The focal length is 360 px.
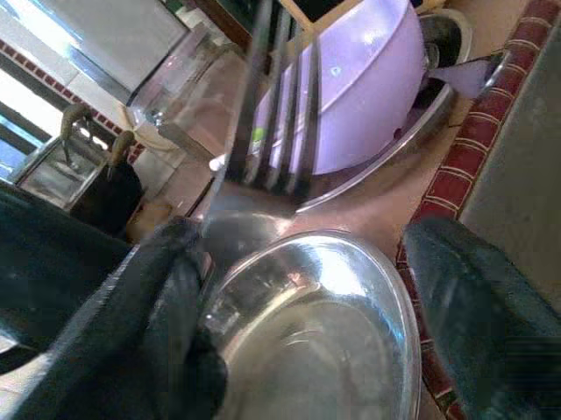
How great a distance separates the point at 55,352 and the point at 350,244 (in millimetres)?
124

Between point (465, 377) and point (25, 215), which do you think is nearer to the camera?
point (465, 377)

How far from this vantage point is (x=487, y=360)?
0.064 meters

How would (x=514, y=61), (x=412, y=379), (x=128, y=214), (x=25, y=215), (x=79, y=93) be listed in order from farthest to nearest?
(x=79, y=93) → (x=128, y=214) → (x=25, y=215) → (x=514, y=61) → (x=412, y=379)

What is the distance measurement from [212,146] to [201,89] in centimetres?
5.6

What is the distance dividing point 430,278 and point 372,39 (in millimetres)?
205

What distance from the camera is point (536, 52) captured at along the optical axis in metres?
0.192

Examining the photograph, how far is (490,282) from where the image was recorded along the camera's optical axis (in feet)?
0.215

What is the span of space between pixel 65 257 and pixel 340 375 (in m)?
0.320

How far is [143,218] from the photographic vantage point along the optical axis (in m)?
0.572

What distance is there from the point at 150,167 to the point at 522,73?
0.705m

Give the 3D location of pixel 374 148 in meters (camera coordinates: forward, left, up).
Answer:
(0.195, -0.052, 0.031)

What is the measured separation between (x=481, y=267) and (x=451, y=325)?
15 mm

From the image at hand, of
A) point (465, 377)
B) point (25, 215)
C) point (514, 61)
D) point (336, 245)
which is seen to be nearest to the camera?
point (465, 377)

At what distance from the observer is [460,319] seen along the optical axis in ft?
0.236

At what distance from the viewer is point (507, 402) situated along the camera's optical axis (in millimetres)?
60

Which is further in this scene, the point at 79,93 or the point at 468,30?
the point at 79,93

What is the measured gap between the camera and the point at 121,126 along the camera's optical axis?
0.745 m

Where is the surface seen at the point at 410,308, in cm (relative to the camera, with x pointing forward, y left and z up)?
(12.7, -4.7, -3.7)

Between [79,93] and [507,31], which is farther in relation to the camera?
[79,93]

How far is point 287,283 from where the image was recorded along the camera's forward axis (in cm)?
19.9

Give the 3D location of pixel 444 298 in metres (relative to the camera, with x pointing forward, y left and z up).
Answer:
(0.078, -0.037, -0.021)

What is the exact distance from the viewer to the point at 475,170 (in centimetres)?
17.4
